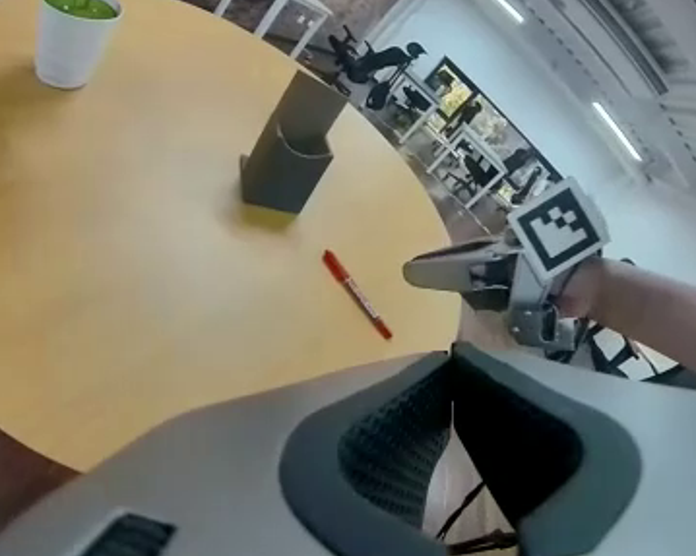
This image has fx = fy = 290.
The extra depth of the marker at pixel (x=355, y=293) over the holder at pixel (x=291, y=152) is five centimetres.
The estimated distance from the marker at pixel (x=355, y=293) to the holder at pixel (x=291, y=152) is nineteen centimetres.
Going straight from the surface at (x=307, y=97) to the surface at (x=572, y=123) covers four hundred ninety-four centimetres.
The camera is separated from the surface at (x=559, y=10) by one hundred sixty-nine centimetres.
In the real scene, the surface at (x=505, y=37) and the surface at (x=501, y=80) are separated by seventy centimetres, point to point.
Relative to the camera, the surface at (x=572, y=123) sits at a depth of three hundred fifteen centimetres.
